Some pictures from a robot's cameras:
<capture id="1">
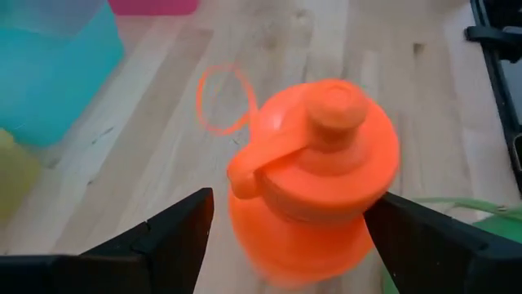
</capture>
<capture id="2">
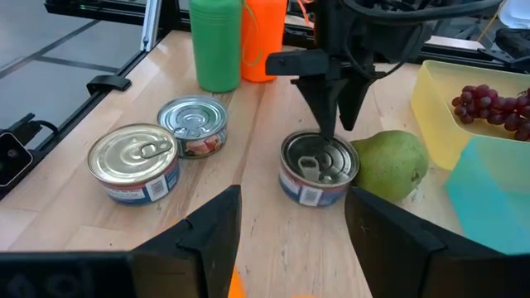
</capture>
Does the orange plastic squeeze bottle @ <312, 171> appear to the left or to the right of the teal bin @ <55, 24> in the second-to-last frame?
right
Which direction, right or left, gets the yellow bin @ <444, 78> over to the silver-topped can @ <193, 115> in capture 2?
left
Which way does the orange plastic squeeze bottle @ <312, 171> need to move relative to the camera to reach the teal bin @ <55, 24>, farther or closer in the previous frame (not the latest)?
farther
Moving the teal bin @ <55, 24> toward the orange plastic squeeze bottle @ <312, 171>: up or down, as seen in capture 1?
down
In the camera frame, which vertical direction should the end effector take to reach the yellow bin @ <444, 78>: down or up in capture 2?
up
